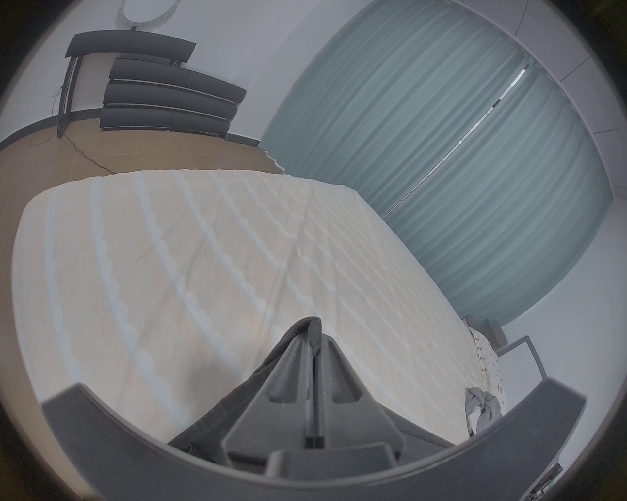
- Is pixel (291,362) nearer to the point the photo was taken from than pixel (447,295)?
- yes
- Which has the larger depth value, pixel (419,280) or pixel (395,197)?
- pixel (395,197)
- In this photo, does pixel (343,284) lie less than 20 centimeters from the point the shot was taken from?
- no
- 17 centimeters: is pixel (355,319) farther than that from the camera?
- yes
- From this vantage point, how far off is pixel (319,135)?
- 146.0 centimeters
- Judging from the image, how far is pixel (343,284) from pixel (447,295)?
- 155.2 centimeters
